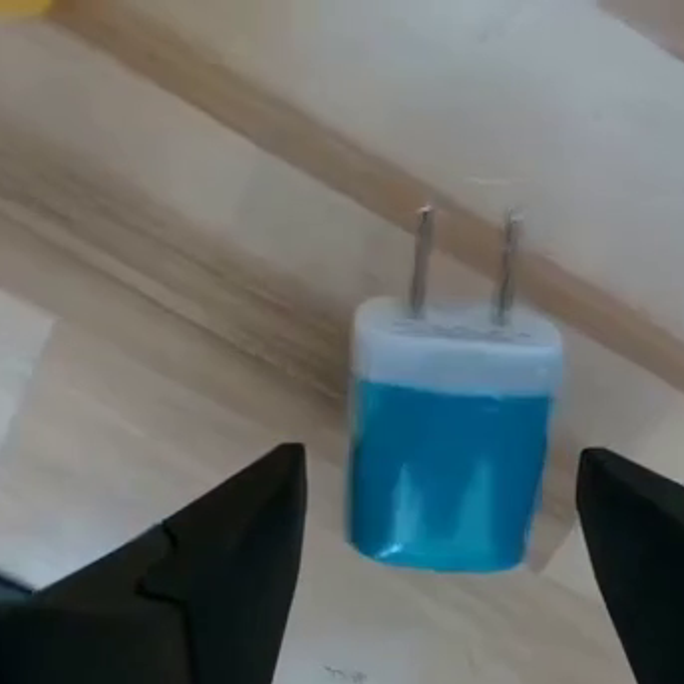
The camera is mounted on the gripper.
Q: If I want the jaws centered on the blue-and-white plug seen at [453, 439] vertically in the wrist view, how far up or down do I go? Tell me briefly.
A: Go 1.3 centimetres up.
